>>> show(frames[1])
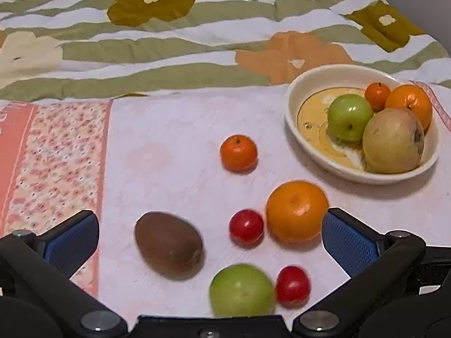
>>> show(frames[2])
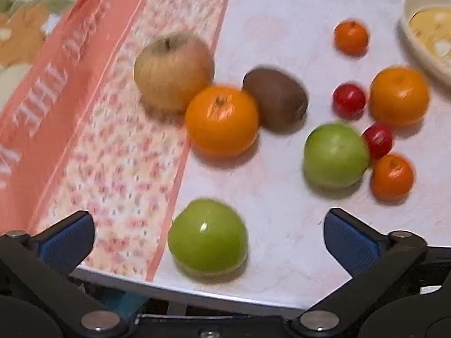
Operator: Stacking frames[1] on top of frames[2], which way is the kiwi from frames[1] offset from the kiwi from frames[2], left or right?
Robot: left
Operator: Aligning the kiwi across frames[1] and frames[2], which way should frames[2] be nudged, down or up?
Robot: down
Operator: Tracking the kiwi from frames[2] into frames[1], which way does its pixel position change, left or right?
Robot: left
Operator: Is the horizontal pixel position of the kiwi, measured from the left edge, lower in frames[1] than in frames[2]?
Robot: yes
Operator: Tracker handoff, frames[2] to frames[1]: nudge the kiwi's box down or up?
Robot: down
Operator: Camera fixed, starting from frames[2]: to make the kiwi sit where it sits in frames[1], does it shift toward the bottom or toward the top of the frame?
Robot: toward the bottom
